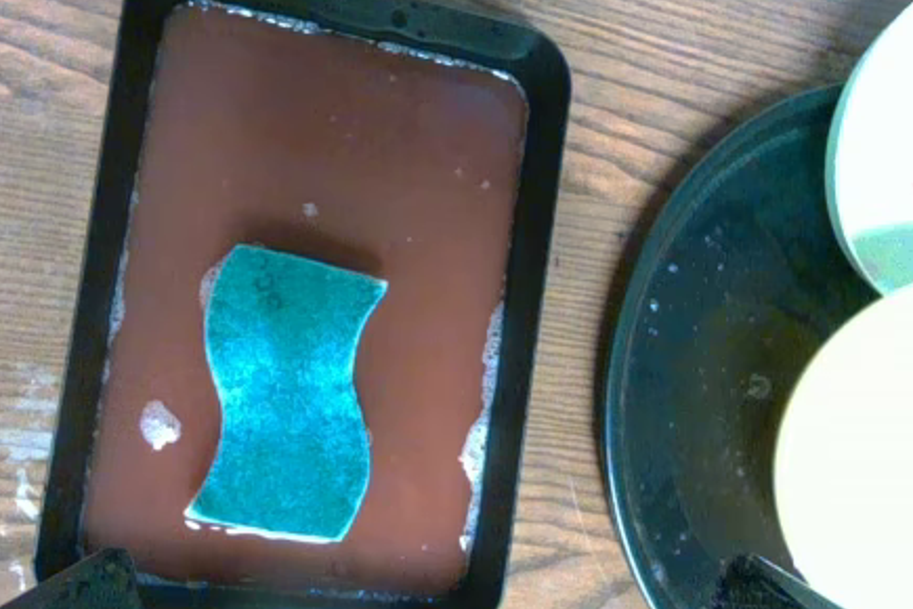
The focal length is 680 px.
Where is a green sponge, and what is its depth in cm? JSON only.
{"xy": [290, 305], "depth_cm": 28.4}
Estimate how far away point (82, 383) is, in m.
0.273
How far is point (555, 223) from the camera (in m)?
0.341
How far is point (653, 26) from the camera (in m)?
0.353
